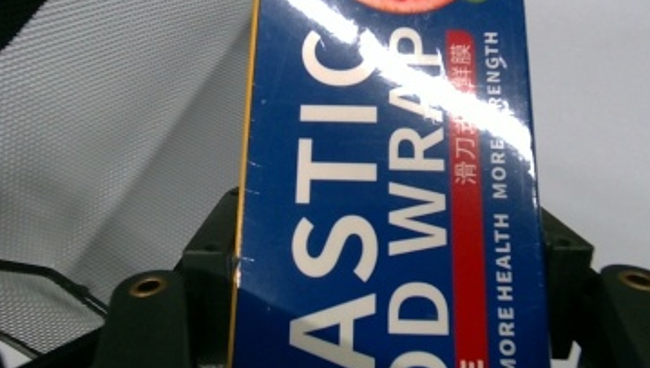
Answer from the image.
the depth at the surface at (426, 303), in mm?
69

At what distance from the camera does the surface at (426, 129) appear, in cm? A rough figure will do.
8

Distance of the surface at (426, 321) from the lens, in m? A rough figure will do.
0.07

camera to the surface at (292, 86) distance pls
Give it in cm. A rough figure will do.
8

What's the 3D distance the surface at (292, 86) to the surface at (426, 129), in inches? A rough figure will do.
1

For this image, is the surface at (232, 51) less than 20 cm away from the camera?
No.

